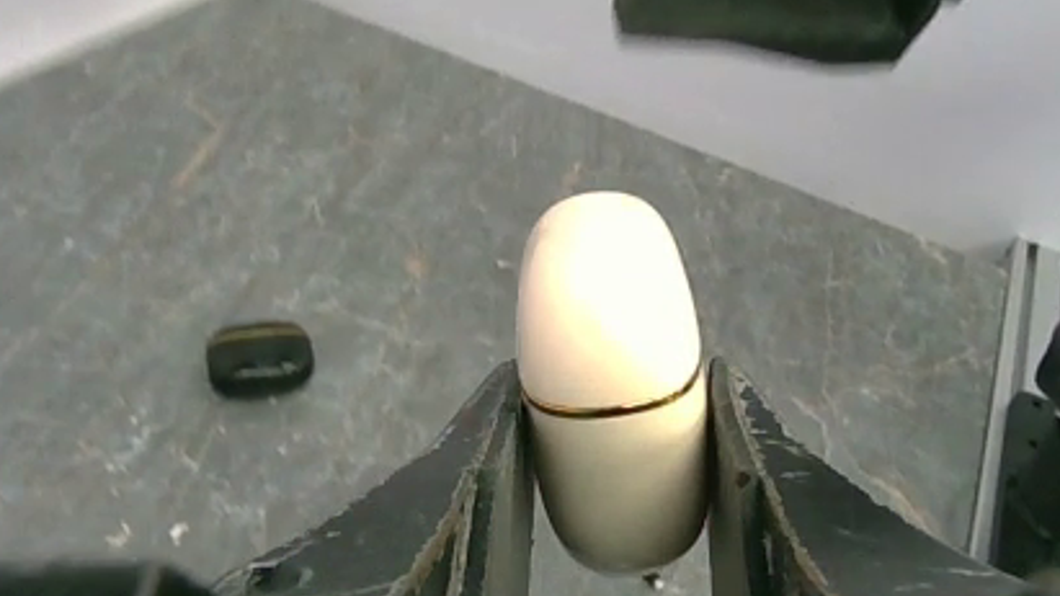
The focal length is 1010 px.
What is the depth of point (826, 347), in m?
0.666
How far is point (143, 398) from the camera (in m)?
0.513
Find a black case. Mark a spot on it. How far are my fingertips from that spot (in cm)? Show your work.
Where the fingertips would meet: at (625, 388), depth ≈ 14.9 cm
Black case: at (261, 359), depth ≈ 52.3 cm
Ahead = object depth − fingertip depth = 52.3 − 14.9 = 37.4 cm
Right of the fingertips ≈ -19.3 cm
Down from the fingertips ≈ 3.2 cm
Straight-line distance = √(ahead² + right² + down²) = √(37.4² + (-19.3)² + 3.2²) = 42.2 cm
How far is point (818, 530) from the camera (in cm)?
8.9
